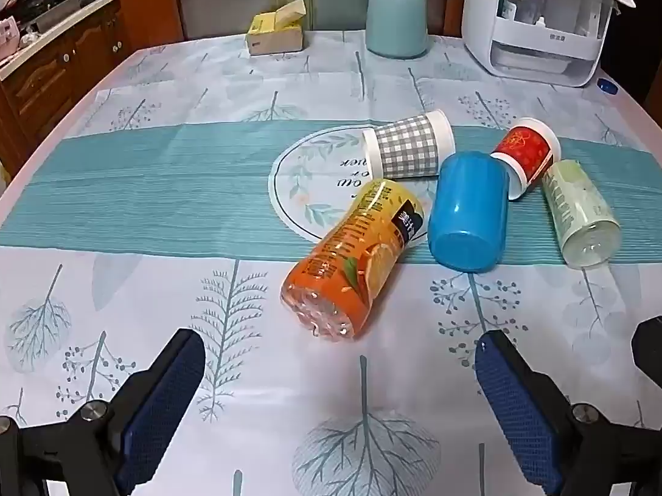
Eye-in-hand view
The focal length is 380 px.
With x increasing to the right across the image, is the x-coordinate of the blue cup @ (467, 220) less than that of the orange bottle @ (332, 289)? Answer: No
The arm must reach the blue cup @ (467, 220), starting from the orange bottle @ (332, 289); which direction across the image is that, left or right? Answer: Right
Using the usual image convention with the origin at the top-left corner, which has a smaller row index: the orange bottle @ (332, 289) or the red cup @ (528, 149)? Answer: The red cup
Working up from the photo's lower edge, would the orange bottle @ (332, 289) be met later than the red cup @ (528, 149)? Answer: No
